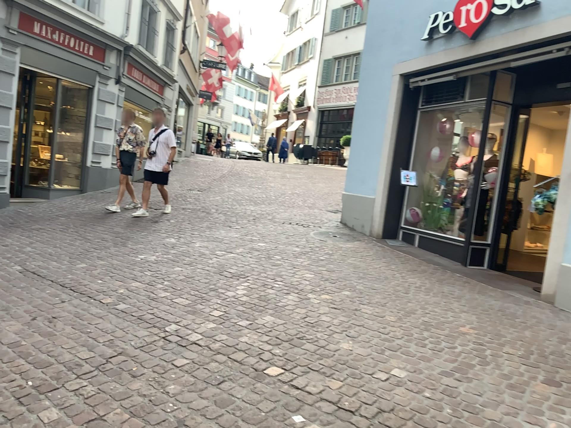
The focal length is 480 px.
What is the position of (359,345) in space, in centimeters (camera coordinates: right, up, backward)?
(52, -87, -316)

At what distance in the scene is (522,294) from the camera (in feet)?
15.5

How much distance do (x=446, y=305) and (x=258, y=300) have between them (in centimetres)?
163

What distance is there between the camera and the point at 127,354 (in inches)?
114

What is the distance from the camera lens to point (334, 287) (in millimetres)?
4480

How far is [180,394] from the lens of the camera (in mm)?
2453

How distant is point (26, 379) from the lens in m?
2.56

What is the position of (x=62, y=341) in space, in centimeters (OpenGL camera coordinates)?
(-140, -81, -305)

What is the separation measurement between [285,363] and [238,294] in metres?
1.36

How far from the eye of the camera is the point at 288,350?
3033 millimetres

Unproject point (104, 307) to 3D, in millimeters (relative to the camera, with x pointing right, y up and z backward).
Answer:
(-1361, -722, -3682)

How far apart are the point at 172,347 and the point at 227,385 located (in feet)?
1.99

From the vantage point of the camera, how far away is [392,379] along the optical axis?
8.87 ft

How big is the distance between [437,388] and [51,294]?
308cm

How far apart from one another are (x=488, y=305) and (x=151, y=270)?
3.21 metres

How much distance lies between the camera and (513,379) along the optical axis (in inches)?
110

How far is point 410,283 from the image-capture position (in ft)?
15.8
